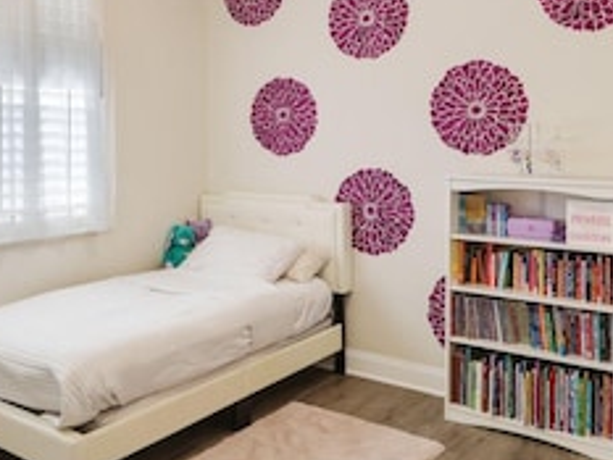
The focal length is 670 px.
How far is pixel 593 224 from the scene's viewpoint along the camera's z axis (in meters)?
3.00

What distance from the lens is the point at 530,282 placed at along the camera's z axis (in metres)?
3.17

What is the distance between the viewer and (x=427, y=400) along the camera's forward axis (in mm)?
3617

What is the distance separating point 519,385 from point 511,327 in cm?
25

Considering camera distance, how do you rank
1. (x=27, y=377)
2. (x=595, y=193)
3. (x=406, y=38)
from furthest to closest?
(x=406, y=38)
(x=595, y=193)
(x=27, y=377)

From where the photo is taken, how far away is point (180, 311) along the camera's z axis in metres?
2.94

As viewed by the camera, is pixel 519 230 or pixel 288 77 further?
pixel 288 77

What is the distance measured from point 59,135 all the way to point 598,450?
279 cm

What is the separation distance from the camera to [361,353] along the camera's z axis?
12.9ft

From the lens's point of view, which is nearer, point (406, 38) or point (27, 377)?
point (27, 377)

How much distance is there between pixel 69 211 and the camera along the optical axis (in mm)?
3342

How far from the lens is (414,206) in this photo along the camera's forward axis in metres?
3.66

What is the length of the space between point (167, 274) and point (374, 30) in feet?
5.79

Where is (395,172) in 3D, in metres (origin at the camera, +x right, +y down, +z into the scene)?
(0.45, -0.33, 3.68)

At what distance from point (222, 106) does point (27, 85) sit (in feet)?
4.76

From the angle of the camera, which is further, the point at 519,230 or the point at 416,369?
the point at 416,369

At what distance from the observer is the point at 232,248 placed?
3740 millimetres

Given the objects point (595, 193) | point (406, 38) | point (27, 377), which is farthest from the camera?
point (406, 38)

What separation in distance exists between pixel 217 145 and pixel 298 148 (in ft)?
2.05

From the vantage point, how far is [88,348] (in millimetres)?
2458

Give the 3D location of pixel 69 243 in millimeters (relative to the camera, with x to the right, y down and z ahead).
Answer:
(-1260, 60, 3412)

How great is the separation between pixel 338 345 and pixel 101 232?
1440mm

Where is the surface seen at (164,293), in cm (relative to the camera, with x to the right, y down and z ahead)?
(-72, 29, 327)
